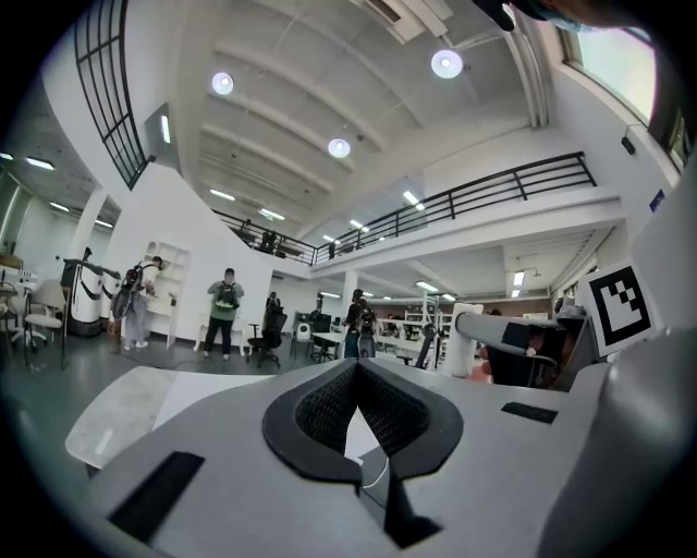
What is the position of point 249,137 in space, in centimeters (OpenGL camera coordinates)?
(-345.4, 473.4, -397.4)

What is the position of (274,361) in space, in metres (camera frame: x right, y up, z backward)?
(-1.546, -1.641, -2.894)

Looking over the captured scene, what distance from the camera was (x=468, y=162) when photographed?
273.3 centimetres

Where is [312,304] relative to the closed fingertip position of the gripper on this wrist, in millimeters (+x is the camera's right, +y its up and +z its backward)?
(-1730, -1038, -6658)

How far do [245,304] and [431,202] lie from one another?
474.6cm

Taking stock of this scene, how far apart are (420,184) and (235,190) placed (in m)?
7.973

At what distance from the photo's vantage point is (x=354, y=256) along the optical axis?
13.759 feet

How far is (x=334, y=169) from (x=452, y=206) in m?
4.642

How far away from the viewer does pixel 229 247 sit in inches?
123.95

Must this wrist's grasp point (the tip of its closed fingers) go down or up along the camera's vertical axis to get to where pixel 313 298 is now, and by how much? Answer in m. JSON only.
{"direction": "down", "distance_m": 0.764}

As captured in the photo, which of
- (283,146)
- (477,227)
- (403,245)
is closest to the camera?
(477,227)

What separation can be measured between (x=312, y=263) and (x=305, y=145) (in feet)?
13.875

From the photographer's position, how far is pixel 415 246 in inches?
120.26

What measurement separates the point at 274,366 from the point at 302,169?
20.873ft

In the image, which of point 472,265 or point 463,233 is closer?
point 463,233

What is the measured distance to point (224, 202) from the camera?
653.2 centimetres

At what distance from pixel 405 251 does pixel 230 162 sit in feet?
23.431

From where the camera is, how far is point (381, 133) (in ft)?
13.196

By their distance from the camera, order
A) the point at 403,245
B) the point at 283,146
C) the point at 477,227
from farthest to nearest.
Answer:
the point at 283,146 > the point at 403,245 > the point at 477,227

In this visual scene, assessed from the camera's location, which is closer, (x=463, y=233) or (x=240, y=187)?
(x=463, y=233)

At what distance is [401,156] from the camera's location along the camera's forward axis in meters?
4.026

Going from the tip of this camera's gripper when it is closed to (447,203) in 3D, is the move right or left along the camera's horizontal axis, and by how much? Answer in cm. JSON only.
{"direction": "right", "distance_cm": 191.2}

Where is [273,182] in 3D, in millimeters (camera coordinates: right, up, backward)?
(-3283, 4003, -5897)

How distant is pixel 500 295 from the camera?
5.816 meters

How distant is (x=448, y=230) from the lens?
101.46 inches

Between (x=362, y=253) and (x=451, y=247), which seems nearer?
(x=451, y=247)

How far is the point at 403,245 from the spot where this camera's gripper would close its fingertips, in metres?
3.369
